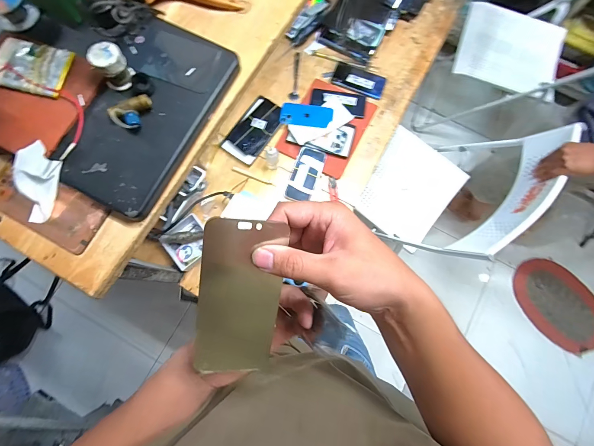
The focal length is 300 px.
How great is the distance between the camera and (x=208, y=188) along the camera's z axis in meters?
0.789

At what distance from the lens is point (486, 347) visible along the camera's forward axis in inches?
55.13

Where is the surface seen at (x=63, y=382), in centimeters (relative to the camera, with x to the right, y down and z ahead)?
(-104.2, 71.2, 128.4)

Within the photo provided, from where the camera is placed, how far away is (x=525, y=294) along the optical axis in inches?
56.71

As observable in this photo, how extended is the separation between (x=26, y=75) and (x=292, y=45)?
67.1 cm

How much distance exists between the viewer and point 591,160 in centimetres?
64.9

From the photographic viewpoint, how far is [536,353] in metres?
1.353

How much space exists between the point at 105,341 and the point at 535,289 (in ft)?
6.689

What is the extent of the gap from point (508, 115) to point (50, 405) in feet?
6.759

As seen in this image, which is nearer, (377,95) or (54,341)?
(377,95)

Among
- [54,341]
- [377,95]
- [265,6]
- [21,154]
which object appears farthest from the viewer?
[54,341]

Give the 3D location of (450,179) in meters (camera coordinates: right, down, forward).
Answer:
(0.540, -0.154, 1.068)

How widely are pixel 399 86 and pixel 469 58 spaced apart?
1.802 ft

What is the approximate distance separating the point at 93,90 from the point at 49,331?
142.7cm

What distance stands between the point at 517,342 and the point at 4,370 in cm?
221.0

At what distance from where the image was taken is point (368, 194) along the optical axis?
1087mm

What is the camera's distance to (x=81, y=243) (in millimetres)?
350

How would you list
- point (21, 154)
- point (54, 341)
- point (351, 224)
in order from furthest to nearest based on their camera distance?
point (54, 341), point (21, 154), point (351, 224)

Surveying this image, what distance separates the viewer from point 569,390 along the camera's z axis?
4.275 feet

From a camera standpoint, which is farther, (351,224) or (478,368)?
(478,368)

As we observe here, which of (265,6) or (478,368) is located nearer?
(478,368)

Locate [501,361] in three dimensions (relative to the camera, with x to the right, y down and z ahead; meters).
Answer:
(0.939, 0.638, 1.400)

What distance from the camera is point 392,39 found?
2.816 feet
